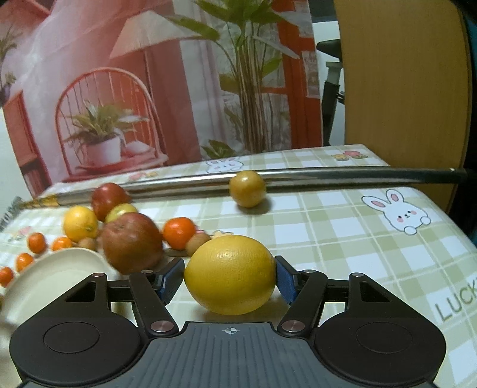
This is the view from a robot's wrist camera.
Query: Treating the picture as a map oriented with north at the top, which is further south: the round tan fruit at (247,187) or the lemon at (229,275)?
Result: the lemon
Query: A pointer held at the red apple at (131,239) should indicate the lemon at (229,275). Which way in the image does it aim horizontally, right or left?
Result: right
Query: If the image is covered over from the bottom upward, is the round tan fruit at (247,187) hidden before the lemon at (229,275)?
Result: no
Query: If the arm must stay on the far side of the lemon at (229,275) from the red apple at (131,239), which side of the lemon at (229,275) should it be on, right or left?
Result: right
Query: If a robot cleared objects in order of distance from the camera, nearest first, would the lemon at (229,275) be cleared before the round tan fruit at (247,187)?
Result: yes
